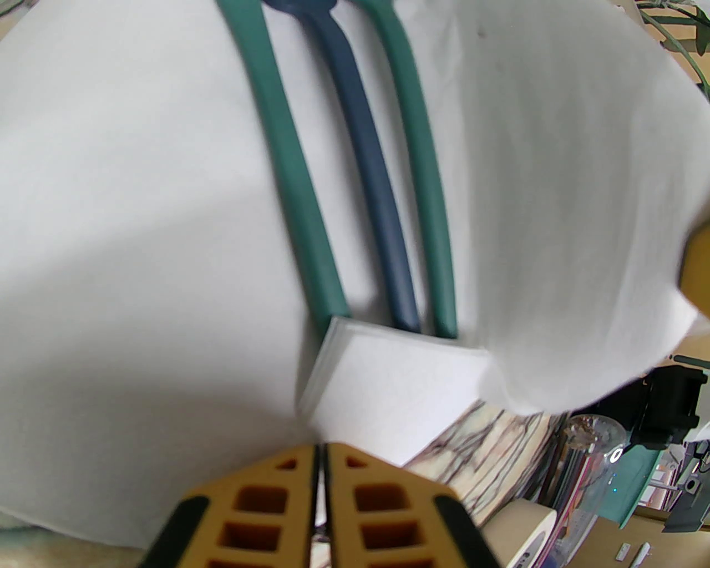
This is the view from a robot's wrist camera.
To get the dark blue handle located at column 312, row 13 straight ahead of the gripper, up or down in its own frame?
up
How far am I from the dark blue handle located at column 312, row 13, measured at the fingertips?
0.111m
